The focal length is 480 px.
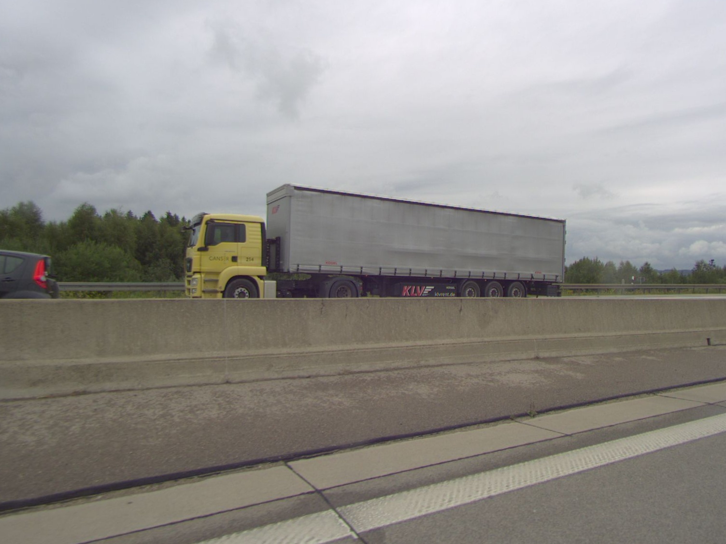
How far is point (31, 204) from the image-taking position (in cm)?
4838

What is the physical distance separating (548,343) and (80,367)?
267 inches

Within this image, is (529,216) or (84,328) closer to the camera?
(84,328)

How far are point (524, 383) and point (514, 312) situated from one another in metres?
1.93

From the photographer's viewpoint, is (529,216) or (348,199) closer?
(348,199)

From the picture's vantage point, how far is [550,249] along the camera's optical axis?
2190cm

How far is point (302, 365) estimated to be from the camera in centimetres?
608

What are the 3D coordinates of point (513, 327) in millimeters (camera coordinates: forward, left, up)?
(7819, -2502, -876)

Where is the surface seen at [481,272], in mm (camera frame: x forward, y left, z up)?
(20032, -5018, -11)

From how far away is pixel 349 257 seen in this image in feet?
55.9

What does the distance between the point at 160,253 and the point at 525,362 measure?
51.0 metres

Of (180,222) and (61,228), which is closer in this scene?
(61,228)

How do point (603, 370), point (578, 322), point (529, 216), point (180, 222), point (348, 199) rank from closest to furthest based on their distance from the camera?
point (603, 370), point (578, 322), point (348, 199), point (529, 216), point (180, 222)

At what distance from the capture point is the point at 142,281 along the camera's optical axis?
10784 mm

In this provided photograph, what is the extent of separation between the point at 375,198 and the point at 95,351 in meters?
13.2

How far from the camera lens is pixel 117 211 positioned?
50.8 m

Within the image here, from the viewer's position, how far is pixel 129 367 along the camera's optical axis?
516 cm

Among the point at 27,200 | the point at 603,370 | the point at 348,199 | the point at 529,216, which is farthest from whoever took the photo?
the point at 27,200

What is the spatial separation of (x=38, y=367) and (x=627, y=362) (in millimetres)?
8111

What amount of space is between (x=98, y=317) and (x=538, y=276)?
65.0ft

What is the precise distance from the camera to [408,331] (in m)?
6.86

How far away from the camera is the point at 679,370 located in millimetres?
7177

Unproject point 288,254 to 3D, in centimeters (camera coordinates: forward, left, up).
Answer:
(1615, 250, 56)
